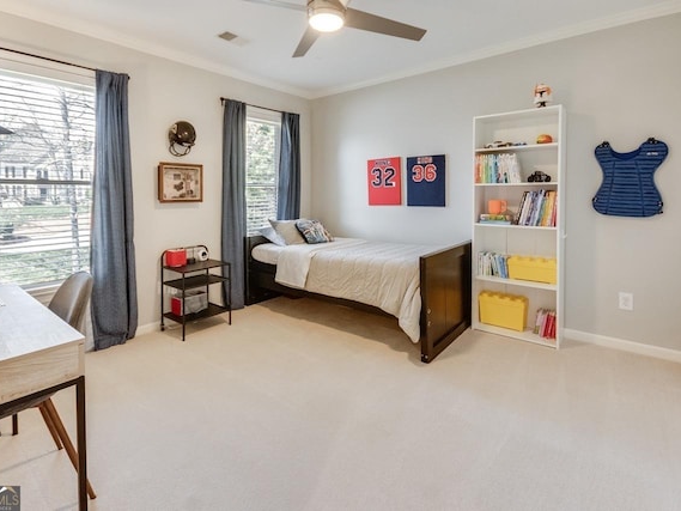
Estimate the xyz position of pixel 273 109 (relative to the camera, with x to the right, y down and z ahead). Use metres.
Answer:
(-0.78, -1.68, 4.57)

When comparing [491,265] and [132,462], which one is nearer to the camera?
[132,462]

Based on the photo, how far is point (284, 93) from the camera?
472 centimetres

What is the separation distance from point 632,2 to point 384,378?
3.10m

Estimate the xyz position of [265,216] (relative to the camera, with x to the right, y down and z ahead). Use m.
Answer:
(-0.89, -0.46, 4.65)

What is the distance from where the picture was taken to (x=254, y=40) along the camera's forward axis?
10.9 feet

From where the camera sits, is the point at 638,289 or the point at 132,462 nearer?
the point at 132,462

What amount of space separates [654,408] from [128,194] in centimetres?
393

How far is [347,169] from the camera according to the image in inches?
190

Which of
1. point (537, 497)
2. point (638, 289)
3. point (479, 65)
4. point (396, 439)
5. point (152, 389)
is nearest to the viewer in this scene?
point (537, 497)

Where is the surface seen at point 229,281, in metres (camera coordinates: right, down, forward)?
(-1.11, 0.26, 3.91)

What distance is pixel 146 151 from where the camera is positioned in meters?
3.45

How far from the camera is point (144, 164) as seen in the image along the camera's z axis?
11.3 feet

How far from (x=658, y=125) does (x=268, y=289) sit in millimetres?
3601

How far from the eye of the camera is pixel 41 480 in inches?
66.6

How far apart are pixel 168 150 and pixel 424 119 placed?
2.53 m

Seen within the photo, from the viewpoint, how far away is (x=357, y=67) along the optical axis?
159 inches

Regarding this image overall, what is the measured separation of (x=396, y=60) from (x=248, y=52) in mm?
1403

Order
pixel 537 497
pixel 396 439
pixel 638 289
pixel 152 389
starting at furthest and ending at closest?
pixel 638 289
pixel 152 389
pixel 396 439
pixel 537 497

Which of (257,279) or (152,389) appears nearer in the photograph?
(152,389)

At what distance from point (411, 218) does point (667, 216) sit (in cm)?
211

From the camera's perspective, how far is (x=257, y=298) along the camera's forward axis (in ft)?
14.8

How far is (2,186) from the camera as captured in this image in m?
2.72
